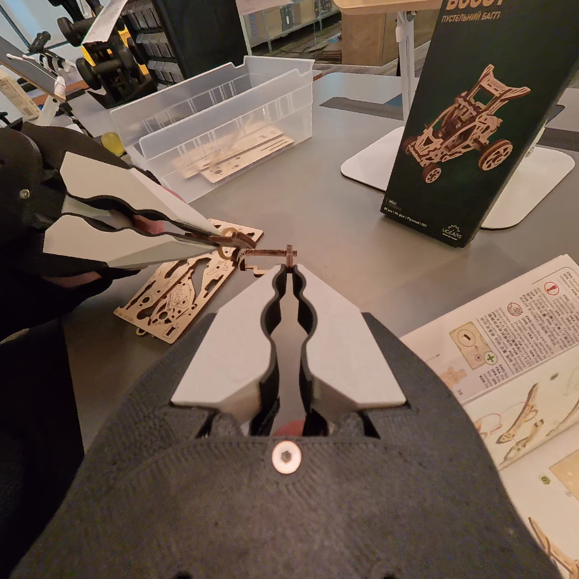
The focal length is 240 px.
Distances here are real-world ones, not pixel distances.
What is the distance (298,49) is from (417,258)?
4.943 m

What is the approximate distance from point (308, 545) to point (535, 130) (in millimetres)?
246

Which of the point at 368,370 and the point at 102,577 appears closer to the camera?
the point at 102,577

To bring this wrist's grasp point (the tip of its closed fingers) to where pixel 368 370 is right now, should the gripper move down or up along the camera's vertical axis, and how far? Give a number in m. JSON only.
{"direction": "down", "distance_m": 0.039}

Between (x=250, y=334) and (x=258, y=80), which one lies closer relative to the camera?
(x=250, y=334)

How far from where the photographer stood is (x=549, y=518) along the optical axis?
0.123 m

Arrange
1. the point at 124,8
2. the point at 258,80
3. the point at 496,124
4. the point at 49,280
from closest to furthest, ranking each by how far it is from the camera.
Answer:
the point at 496,124, the point at 49,280, the point at 258,80, the point at 124,8

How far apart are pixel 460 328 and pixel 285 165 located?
1.165ft

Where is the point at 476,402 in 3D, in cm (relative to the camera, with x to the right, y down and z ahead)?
(9.5, 5.7, 12.3)

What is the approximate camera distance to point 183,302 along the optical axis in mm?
255

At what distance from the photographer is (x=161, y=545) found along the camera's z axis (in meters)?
0.039

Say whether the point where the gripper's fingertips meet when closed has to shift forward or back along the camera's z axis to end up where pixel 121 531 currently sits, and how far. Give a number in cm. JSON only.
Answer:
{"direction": "back", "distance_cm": 11.2}

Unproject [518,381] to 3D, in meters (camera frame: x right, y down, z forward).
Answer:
(0.115, 0.046, 0.123)

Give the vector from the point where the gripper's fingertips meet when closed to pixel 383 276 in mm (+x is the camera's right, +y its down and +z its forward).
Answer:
(89, 3, 80)

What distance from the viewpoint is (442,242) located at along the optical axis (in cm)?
24.3

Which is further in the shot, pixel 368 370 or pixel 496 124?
pixel 496 124

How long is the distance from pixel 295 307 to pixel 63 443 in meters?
0.218

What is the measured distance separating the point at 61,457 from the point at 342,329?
24.8 cm

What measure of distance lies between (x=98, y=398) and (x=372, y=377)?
0.247m

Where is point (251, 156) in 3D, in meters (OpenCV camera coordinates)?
(-0.066, -0.229, 0.420)

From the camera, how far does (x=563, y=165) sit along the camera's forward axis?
0.885 feet

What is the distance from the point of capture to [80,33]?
2.532 ft

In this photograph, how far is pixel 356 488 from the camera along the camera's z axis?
0.045 metres

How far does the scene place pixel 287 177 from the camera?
37.4 centimetres

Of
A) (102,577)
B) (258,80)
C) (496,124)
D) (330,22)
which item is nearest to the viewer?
(102,577)

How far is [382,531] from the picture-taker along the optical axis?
40 mm

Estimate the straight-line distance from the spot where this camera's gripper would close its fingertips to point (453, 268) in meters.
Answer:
0.166
